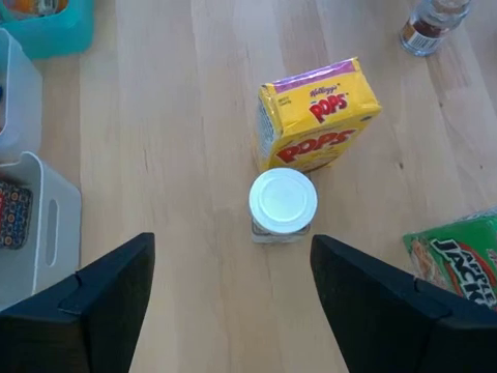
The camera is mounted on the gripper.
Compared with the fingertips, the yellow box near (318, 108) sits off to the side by 6.5 cm right.
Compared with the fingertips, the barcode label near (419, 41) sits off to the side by 20.6 cm right.
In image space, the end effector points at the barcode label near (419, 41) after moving up.
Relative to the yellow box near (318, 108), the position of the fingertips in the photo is lower.
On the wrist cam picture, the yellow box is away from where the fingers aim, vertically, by 3.1 cm up.
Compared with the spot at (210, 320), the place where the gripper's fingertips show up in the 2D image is higher.
